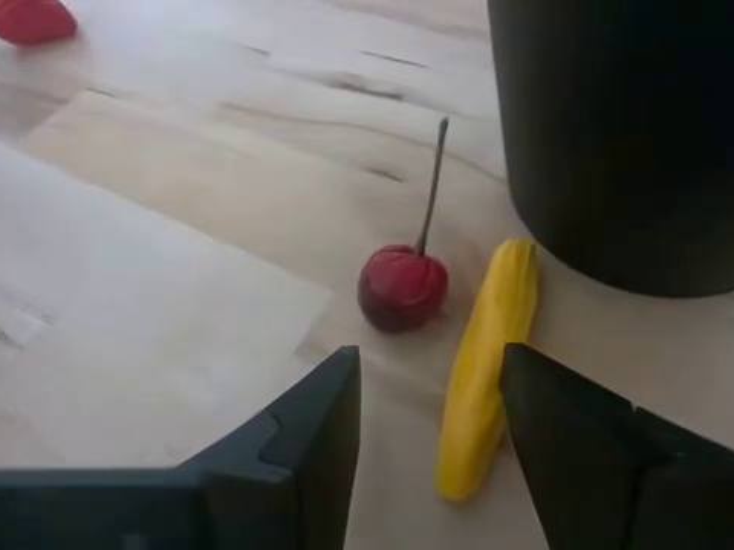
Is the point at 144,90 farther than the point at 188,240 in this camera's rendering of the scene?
Yes

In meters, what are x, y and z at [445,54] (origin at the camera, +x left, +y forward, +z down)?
(-0.030, 0.190, -0.085)

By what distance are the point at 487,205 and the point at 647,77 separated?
73 mm

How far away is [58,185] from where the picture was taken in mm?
176

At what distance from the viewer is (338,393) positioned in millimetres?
79

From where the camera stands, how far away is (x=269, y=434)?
66 mm

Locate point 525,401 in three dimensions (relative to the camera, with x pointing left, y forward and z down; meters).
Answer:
(-0.029, 0.090, 0.023)

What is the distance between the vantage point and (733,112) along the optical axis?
0.073m

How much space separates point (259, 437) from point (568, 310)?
0.089 metres

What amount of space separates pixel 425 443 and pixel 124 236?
0.372 feet

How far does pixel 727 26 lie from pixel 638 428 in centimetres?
5.5

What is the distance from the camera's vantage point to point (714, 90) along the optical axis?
0.233 feet

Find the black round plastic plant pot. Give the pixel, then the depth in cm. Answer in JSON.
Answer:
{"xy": [675, 138], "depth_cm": 8.1}

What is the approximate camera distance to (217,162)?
0.564 ft

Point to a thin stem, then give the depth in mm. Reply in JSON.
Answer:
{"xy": [433, 190], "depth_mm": 152}

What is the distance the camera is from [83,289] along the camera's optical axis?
149mm

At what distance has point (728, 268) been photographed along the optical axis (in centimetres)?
11.0

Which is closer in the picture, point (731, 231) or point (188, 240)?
point (731, 231)

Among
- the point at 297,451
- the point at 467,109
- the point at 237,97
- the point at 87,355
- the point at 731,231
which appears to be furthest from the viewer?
the point at 237,97
